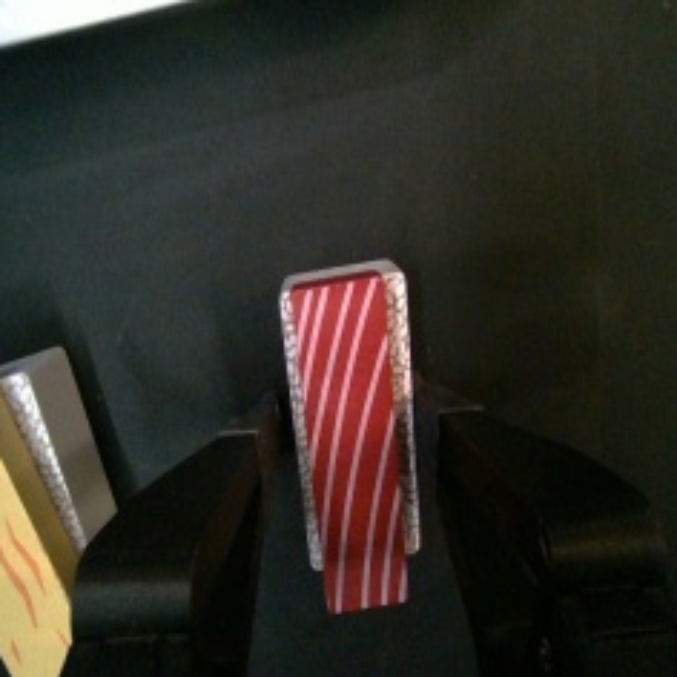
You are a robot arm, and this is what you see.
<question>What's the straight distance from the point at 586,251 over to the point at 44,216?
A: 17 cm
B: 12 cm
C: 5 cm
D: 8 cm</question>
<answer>A</answer>
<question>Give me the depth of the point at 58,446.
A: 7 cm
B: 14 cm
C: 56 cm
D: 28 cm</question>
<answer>B</answer>
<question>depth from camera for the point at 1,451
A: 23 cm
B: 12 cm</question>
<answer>B</answer>
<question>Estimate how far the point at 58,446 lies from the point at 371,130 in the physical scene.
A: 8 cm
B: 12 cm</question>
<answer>B</answer>
